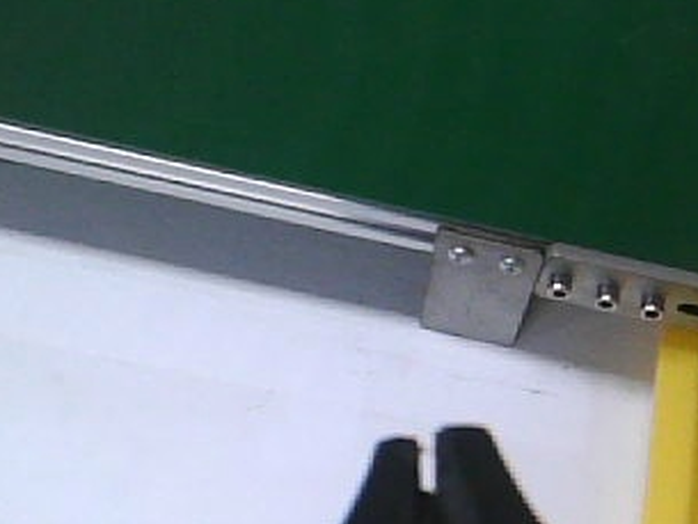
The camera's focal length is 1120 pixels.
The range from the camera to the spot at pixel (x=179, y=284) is 40.0 centimeters.
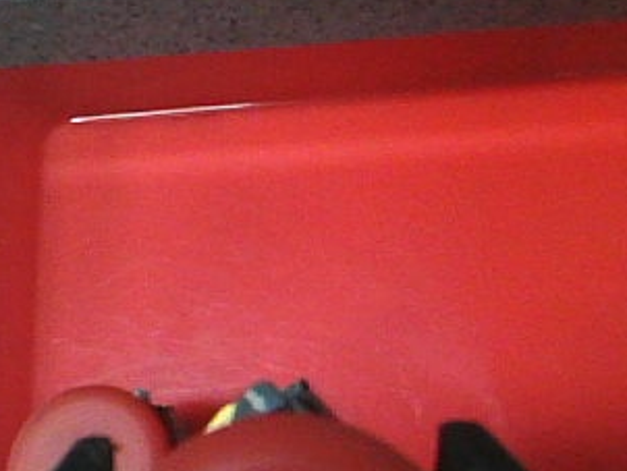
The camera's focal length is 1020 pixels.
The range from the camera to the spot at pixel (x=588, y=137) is 33.6 centimeters.
